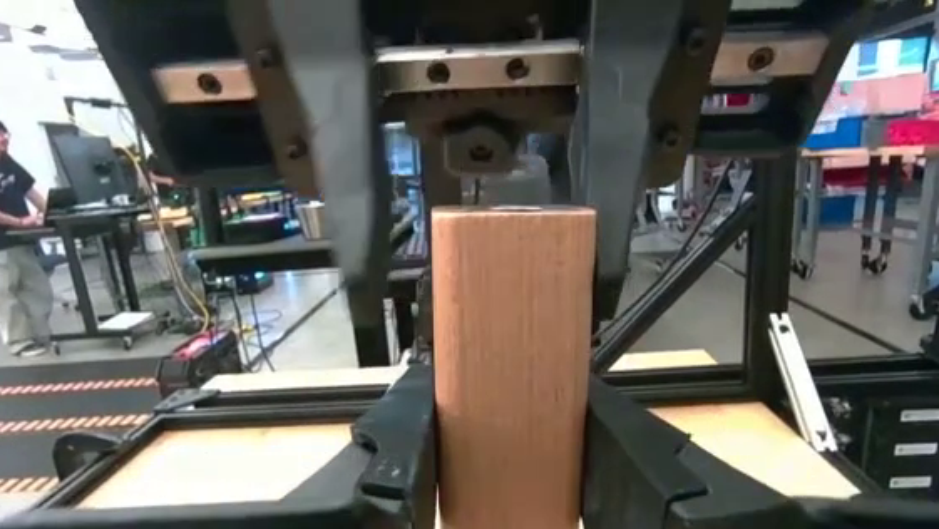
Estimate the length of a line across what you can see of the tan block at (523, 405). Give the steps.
Real size ≈ 2.4 cm
Edges: (436, 405), (584, 405)
Apparent size = 584 - 436 = 148 px
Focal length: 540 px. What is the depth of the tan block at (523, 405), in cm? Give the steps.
Distance from the camera = focal length · real size / apparent size = 540 · 2.4 / 148 = 8.8 cm
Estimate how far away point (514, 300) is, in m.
0.086
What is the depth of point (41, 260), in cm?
379.8
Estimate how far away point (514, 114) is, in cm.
14.8
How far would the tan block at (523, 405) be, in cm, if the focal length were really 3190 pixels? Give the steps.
Distance from the camera = focal length · real size / apparent size = 3190 · 2.4 / 148 = 51.7 cm
